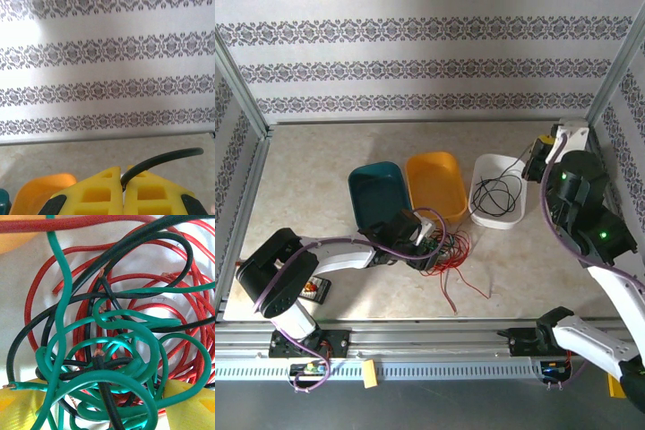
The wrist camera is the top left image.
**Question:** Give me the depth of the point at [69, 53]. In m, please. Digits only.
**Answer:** 0.546

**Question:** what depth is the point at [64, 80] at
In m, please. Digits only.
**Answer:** 0.595

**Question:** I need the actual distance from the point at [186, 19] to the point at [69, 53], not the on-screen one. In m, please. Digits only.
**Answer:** 0.352

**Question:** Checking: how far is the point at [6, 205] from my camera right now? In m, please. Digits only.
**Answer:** 0.454

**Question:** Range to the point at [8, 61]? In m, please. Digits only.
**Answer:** 0.570

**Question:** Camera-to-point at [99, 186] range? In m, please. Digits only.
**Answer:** 0.070

